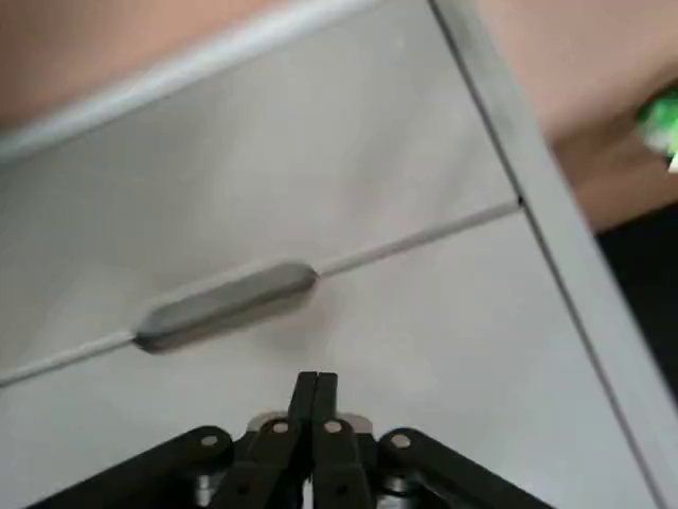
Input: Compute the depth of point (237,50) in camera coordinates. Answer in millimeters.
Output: 246 millimeters
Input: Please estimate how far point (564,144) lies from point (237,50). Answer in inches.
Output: 17.3 inches
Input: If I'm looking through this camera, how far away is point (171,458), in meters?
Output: 0.095 meters
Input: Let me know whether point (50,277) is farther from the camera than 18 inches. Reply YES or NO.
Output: NO
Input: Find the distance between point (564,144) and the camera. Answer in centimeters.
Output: 51.8 centimeters
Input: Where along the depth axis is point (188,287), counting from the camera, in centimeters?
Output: 21.9 centimeters
